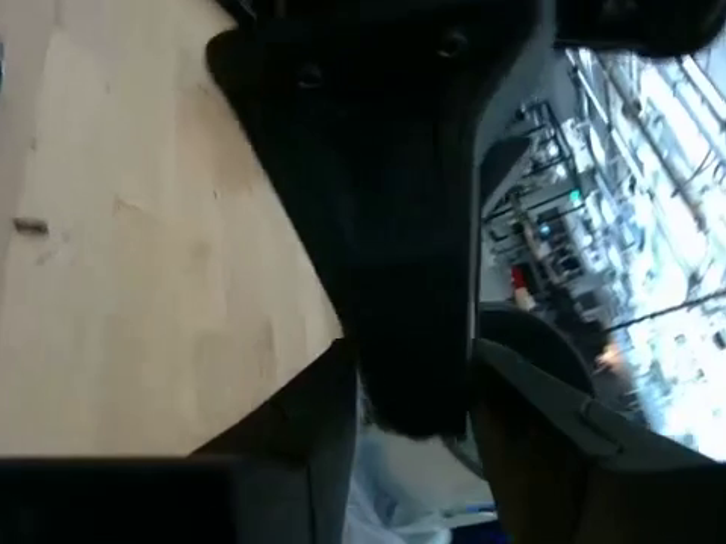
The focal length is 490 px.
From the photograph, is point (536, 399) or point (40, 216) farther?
point (40, 216)

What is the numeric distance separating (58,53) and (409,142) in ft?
0.959

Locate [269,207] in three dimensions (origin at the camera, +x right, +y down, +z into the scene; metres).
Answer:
(-0.084, -0.058, 0.443)

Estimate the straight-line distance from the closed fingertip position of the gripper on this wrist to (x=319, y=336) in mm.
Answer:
334

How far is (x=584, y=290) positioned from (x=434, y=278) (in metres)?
4.408

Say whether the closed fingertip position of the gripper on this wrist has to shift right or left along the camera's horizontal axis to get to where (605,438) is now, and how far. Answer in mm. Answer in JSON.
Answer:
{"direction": "right", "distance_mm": 21}

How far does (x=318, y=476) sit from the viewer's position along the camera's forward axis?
0.063 meters

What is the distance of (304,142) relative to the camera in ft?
0.296

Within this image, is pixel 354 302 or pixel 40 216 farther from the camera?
pixel 40 216

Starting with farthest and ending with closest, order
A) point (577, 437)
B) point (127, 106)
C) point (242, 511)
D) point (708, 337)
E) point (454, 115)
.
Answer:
point (708, 337)
point (127, 106)
point (454, 115)
point (577, 437)
point (242, 511)

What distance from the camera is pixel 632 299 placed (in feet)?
12.935

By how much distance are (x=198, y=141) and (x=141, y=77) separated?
58 mm

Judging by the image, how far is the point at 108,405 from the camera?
0.230 metres

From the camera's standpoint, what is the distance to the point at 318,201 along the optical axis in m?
0.091

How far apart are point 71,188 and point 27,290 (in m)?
0.068

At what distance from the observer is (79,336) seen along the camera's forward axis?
231 mm

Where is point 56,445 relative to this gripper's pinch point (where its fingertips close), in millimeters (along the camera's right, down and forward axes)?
(-139, 54, 94)

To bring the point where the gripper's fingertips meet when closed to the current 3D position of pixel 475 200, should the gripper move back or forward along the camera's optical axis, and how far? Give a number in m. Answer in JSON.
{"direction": "back", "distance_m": 0.021}

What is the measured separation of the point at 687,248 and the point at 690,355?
2.746ft

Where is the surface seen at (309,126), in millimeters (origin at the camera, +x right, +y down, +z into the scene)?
(-10, -27, 90)

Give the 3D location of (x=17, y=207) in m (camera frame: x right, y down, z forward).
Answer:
(-0.162, -0.030, 0.226)

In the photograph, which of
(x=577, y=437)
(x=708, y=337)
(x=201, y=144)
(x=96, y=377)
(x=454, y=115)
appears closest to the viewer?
(x=577, y=437)

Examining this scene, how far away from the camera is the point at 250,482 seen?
0.126ft

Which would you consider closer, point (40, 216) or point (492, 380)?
point (492, 380)

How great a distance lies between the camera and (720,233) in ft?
11.717

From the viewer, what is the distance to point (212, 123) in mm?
409

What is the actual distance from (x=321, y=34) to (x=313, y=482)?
0.223 ft
